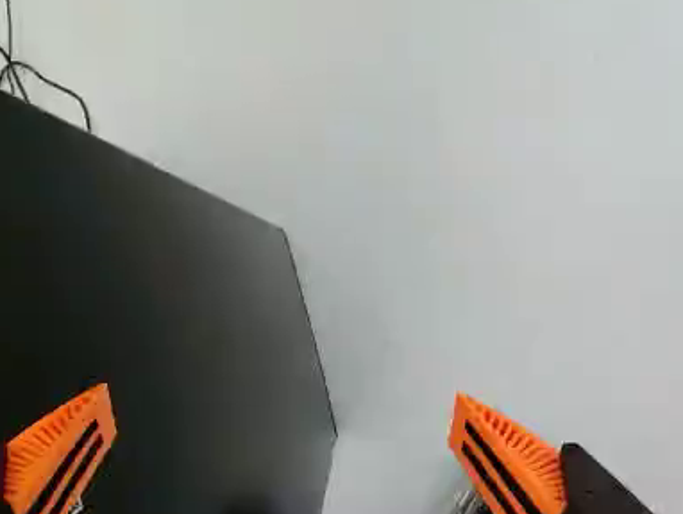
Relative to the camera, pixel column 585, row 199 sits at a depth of 866 mm.
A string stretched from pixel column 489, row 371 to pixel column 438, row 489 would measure 258 mm.
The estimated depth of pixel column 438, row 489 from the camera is 840 mm.
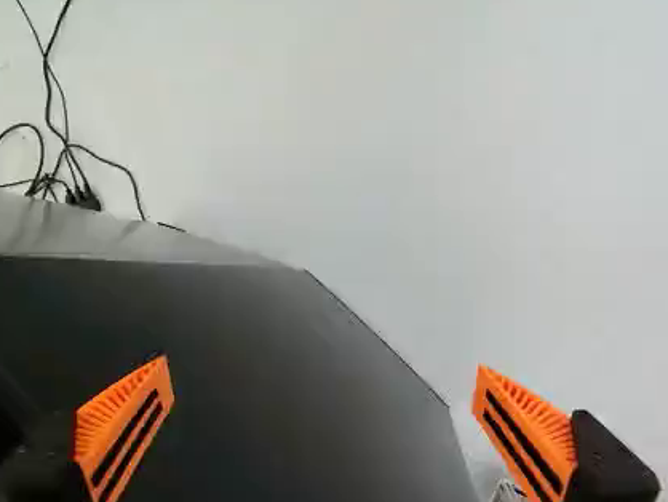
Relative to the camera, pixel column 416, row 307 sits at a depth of 865 mm.
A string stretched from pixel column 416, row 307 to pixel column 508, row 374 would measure 243 mm.
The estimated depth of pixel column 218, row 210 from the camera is 988 mm.
